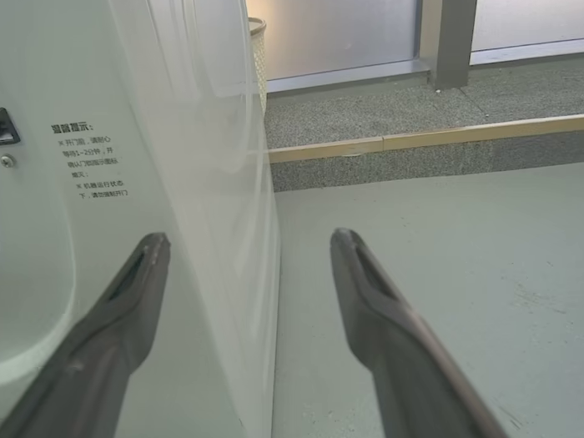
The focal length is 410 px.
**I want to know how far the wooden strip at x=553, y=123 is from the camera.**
Around 903 millimetres

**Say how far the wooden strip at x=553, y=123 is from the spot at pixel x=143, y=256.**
Around 1023 millimetres

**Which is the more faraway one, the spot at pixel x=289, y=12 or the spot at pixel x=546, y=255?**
The spot at pixel x=289, y=12

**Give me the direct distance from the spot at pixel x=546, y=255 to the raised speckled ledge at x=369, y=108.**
Around 498 millimetres

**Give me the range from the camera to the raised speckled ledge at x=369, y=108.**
Around 1029 millimetres

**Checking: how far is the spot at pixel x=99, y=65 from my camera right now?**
Around 178 millimetres

